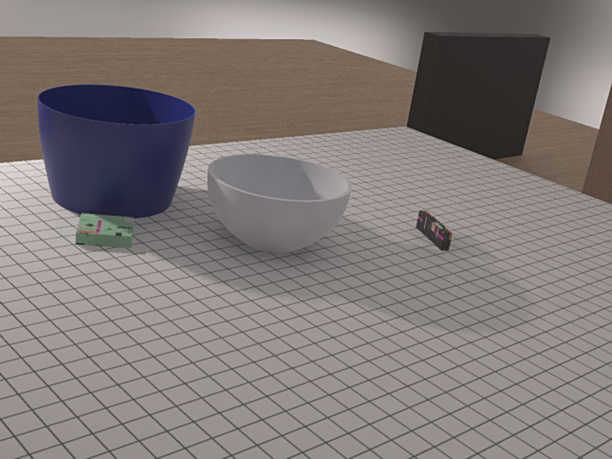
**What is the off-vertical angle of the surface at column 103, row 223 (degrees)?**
90

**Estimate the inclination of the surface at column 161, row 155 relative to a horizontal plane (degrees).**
82

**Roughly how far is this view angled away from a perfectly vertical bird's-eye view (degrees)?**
69

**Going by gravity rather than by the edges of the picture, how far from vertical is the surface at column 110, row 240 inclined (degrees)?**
1

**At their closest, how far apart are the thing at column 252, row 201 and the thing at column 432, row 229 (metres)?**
0.14

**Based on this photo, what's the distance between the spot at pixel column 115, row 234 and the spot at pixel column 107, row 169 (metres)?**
0.09

